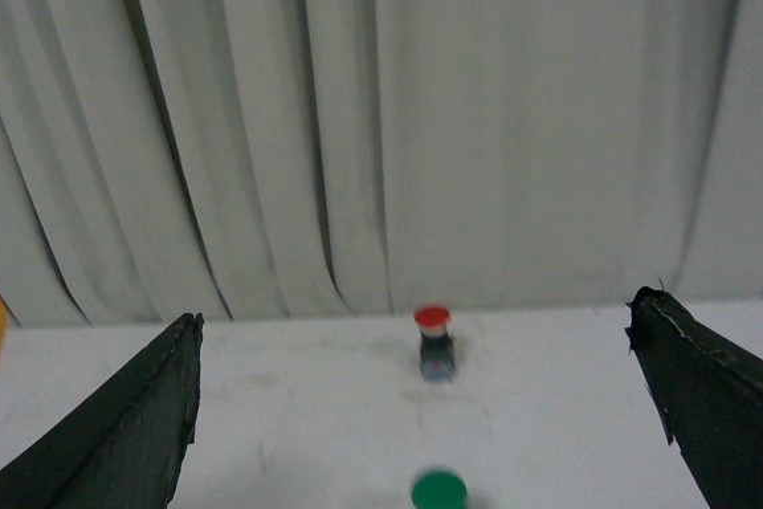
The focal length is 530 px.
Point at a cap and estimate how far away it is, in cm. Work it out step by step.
Pixel: (440, 489)
Edge pixels: (412, 489), (465, 489)
Apparent size = 465 − 412 = 53 px
Physical size ≈ 3.4 cm
Depth = focal length × physical size / apparent size = 530 × 3.4 / 53 = 34.0 cm
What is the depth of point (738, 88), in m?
0.509
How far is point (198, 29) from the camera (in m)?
0.566
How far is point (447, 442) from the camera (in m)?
0.482
